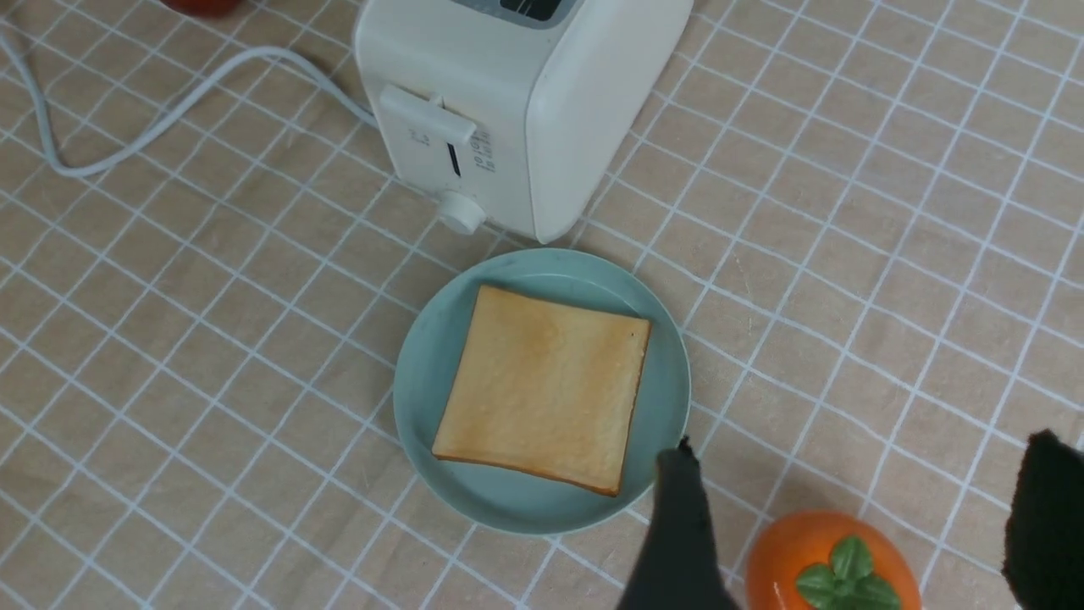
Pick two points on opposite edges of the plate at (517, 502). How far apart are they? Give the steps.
Actual size ≈ 19.0 cm
Edge pixels: (462, 514), (618, 267)
Size in the image = √((618 − 462)² + (514 − 267)²) = 292 px
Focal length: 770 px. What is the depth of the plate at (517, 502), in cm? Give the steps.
Distance = focal length × actual size / size in the image = 770 × 19.0 / 292 = 50.1 cm
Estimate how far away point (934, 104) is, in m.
0.574
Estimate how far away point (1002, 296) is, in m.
0.512
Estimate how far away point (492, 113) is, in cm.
40.2
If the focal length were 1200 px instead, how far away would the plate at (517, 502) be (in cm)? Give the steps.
Distance = focal length × actual size / size in the image = 1200 × 19.0 / 292 = 78.1 cm
